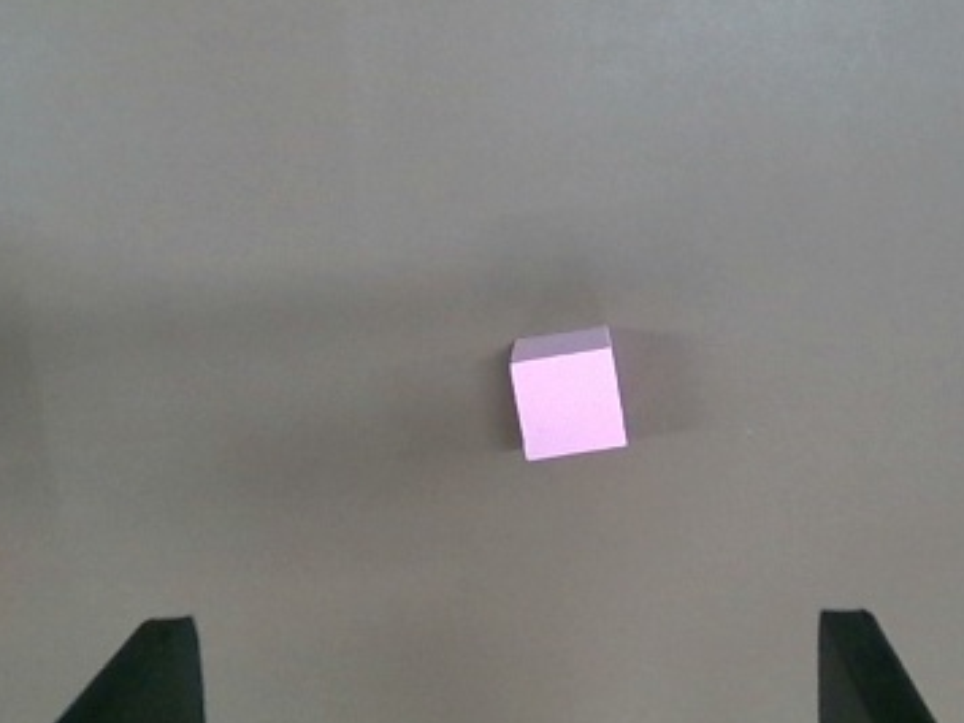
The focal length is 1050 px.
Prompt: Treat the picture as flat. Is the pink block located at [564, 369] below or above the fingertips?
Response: Above.

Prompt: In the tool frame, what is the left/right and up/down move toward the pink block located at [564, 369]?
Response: Right by 6 mm, down by 60 mm.

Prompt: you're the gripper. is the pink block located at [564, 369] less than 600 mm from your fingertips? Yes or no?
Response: Yes.

